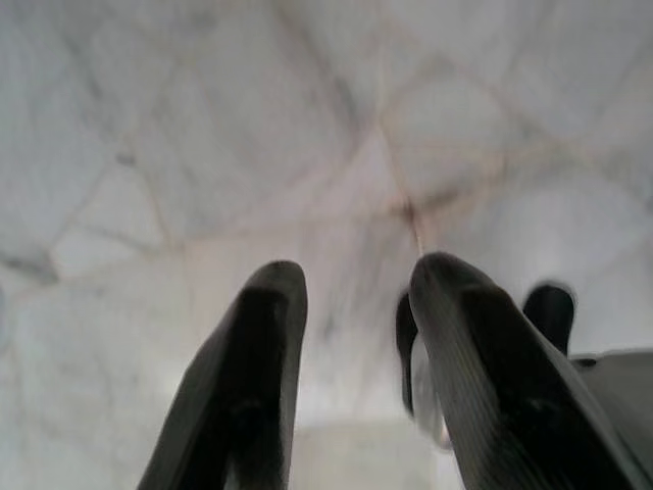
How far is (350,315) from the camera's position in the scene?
654 mm

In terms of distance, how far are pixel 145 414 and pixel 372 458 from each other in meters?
0.381

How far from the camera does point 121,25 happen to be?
0.764 meters

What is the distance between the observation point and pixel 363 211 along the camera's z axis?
651mm

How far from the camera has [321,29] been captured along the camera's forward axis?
0.659 m

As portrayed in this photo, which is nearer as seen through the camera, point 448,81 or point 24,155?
point 448,81

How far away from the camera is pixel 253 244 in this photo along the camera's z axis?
66.5cm

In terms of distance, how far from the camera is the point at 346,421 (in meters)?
0.657

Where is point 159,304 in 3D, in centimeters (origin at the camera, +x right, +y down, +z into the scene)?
(-28.1, 9.8, 68.0)

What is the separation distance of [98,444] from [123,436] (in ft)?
0.157

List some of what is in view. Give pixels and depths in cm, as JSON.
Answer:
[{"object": "pale marble floor", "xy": [205, 143], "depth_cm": 67.2}]

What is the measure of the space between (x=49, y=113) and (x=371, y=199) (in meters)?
0.619

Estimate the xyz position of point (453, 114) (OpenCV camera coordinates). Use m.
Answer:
(0.190, -0.202, 0.641)

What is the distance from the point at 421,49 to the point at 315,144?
0.223 metres

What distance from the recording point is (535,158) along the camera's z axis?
2.070 ft

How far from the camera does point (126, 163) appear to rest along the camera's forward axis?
691mm
